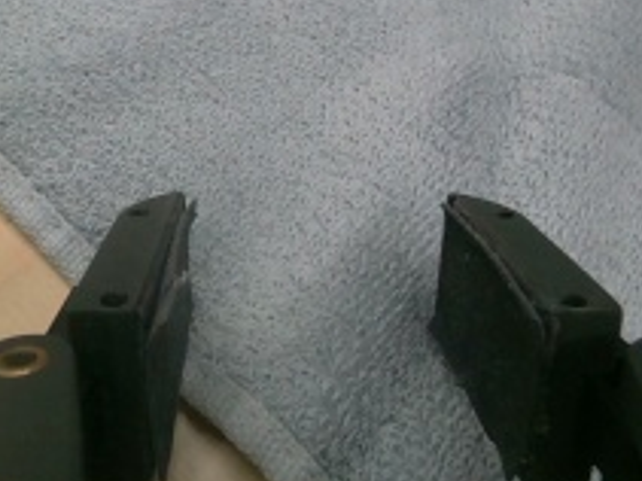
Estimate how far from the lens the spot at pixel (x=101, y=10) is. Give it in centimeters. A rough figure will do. 14 cm
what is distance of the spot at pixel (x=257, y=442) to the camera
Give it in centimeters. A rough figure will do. 9 cm
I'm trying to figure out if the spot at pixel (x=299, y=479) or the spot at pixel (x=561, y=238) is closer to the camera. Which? the spot at pixel (x=299, y=479)
